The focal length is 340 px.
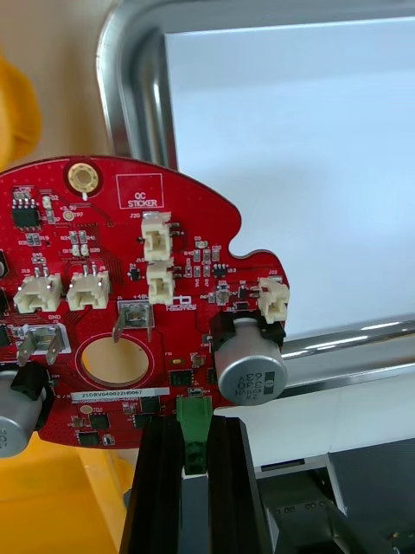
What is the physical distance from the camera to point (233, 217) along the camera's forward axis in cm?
9.0

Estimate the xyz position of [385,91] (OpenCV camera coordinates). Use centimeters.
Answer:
(10.9, -10.4, 19.8)

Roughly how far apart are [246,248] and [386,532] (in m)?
2.083

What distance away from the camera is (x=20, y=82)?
0.543ft

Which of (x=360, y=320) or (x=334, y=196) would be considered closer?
(x=334, y=196)

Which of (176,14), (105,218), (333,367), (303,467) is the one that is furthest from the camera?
(303,467)

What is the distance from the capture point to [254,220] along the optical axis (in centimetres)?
22.3

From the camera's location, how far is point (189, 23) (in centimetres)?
16.7

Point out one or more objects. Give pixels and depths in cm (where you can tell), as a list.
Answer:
- red circuit board (130, 285)
- metal tray (130, 86): 16.7 cm

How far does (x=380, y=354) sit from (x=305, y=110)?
0.633 feet

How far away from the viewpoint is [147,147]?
186 mm

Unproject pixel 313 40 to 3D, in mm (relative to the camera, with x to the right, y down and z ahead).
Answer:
(62, -123, 181)

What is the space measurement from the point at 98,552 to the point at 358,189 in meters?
0.354

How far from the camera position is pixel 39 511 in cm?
30.6

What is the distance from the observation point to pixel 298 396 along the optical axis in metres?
0.305

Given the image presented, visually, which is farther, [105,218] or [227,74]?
[227,74]

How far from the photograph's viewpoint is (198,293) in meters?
0.099

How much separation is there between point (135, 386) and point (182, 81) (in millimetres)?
157
